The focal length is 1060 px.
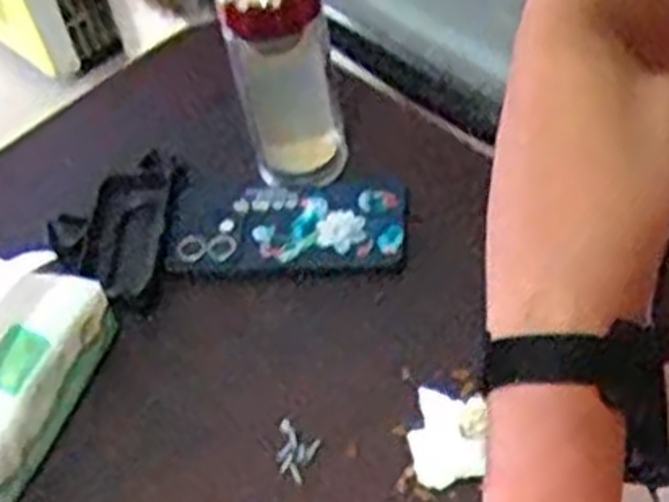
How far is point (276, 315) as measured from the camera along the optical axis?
2.283 ft

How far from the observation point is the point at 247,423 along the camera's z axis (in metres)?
0.639

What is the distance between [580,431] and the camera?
1.323ft

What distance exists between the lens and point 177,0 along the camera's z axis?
81.03 inches

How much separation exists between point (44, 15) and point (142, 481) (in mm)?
1703

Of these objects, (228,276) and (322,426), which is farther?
(228,276)

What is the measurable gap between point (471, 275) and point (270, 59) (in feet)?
0.625

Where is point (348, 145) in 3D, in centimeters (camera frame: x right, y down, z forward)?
(1.0, -7.6, 78.0)

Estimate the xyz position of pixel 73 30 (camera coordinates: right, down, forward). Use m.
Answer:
(-0.511, -0.430, 2.152)

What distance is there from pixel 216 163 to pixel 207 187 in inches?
0.88

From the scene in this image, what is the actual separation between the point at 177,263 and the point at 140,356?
81 millimetres

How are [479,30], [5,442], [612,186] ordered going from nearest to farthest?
[612,186]
[5,442]
[479,30]

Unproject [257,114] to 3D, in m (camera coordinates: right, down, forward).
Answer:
(-0.054, -0.095, 0.761)

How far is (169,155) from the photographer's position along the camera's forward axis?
793 millimetres

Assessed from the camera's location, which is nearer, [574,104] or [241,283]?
[574,104]

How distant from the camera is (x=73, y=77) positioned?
7.133ft

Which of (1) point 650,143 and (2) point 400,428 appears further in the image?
(2) point 400,428

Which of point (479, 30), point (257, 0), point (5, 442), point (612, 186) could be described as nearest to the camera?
point (612, 186)

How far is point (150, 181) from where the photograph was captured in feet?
2.538

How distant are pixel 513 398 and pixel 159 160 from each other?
439mm

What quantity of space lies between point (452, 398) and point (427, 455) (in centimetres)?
4.0

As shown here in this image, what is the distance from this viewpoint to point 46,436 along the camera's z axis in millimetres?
632

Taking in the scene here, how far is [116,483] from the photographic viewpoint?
0.609m
